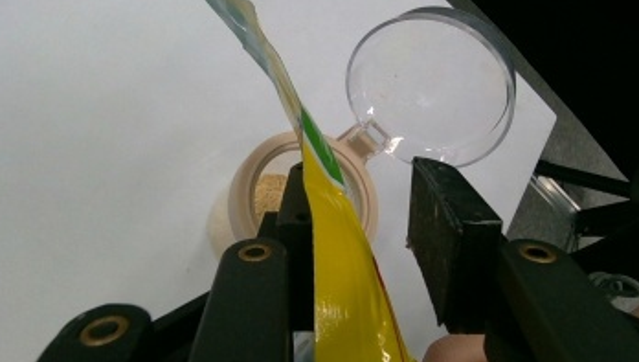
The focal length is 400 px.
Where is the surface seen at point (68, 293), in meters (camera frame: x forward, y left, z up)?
(0.233, 0.146, -0.065)

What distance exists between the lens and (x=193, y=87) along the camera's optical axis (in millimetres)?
294

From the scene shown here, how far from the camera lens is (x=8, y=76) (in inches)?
9.85

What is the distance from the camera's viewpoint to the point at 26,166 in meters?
0.24

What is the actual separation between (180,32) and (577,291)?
1.007 feet

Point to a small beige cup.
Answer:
[269, 193]

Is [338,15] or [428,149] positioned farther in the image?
[338,15]

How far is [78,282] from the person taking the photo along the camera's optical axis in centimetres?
23.6

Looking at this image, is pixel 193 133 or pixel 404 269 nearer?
pixel 193 133

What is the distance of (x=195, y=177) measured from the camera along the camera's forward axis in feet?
0.91

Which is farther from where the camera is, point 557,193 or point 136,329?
point 557,193

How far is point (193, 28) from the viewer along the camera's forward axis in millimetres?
306

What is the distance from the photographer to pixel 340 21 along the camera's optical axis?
363 millimetres

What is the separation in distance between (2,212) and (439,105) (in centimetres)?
24.9

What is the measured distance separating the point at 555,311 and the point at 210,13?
32.0 centimetres

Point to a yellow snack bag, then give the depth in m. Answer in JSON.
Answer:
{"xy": [346, 315], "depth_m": 0.071}

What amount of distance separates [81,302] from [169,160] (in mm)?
101

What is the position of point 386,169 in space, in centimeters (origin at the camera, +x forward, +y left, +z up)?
(34.1, -5.8, 0.9)

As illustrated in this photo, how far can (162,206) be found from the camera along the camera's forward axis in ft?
0.87
